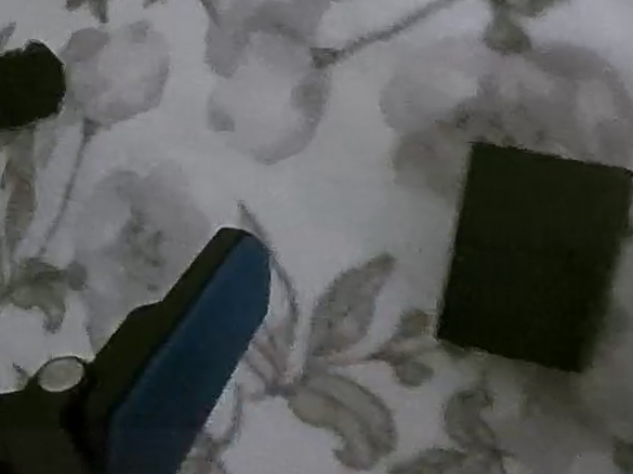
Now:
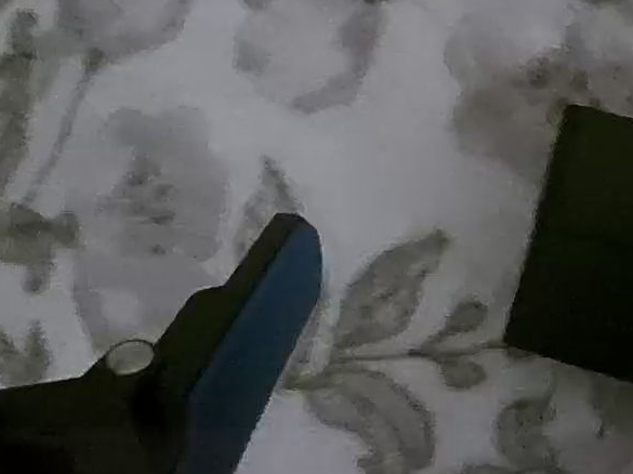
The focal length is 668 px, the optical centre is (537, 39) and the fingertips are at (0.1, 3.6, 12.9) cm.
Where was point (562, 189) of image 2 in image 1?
[474, 212]
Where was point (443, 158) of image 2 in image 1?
[385, 193]
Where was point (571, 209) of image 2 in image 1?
[483, 228]
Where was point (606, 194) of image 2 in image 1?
[511, 213]
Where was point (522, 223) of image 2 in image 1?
[448, 242]
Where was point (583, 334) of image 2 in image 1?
[503, 330]
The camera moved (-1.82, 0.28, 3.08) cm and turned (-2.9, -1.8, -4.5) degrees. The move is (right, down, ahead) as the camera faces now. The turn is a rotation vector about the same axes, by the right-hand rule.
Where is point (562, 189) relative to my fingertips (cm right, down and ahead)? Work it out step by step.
Match in image 1: (474, 212)
Lens distortion: small
With the camera's turn undone = (474, 212) rotated by (2.9, 1.8, 4.5) degrees = (484, 171)
Parallax in x = 484 - 562 = -78 px
Pixels from centre = 484 - 537 = -53 px
Depth = (focal length · move right - pixels from centre · move ahead) / parallax = (668 · (-1.82) - (-53) · 3.08) / (-78) = (-1215.76 - (-163.24)) / (-78) = -1052.52 / (-78) = 13.5 cm
Right of the camera = (x - centre x) · depth / focal length = (562 - 537) · 13.5 / 668 = 0.5 cm
Down from the camera = (y - centre y) · depth / focal length = (189 - 39) · 13.5 / 668 = 3.0 cm
From the fingertips = (right, down, depth) - fingertips = (0.5, 3.0, 13.5) - (0.1, 3.6, 12.9) = (0.4, -0.6, 0.6) cm
Between the fingers? maybe
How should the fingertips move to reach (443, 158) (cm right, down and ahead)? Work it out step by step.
Match in image 1: (385, 193)
Lens distortion: too large to triangulate
Depth ≈ 16.0 cm
Right of the camera = (x - centre x) · depth / focal length = (443 - 537) · 16.0 / 668 = -2.3 cm
Down from the camera = (y - centre y) · depth / focal length = (158 - 39) · 16.0 / 668 = 2.9 cm
From the fingertips = (right, down, depth) - fingertips = (-2.3, 2.9, 16.0) - (0.1, 3.6, 12.9) = (-2.4, -0.7, 3.1) cm
Between the fingers? no
